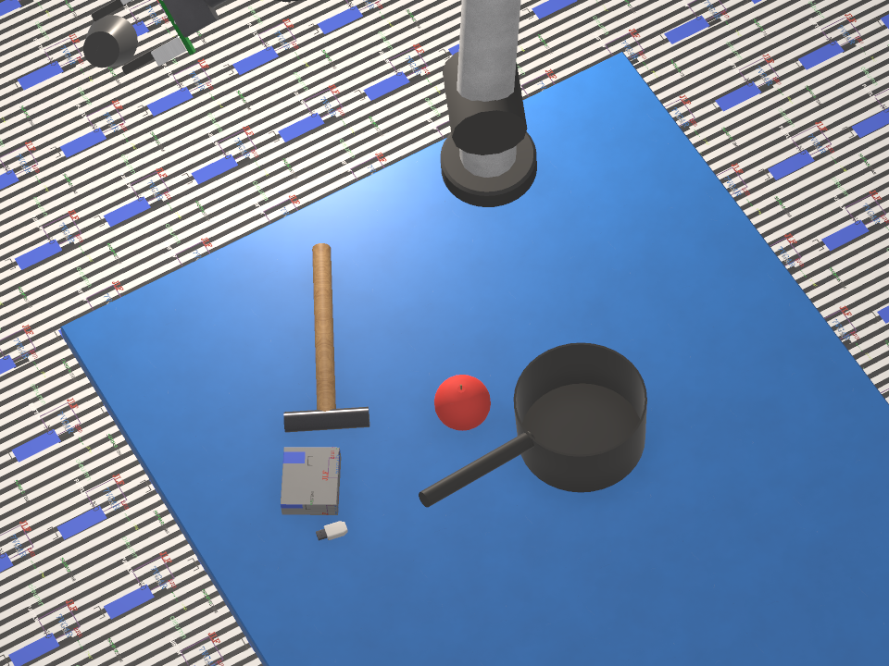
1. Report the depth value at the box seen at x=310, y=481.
4.63 meters.
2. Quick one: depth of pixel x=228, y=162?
5.77 meters.
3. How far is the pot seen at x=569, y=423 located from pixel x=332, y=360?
0.32 meters.
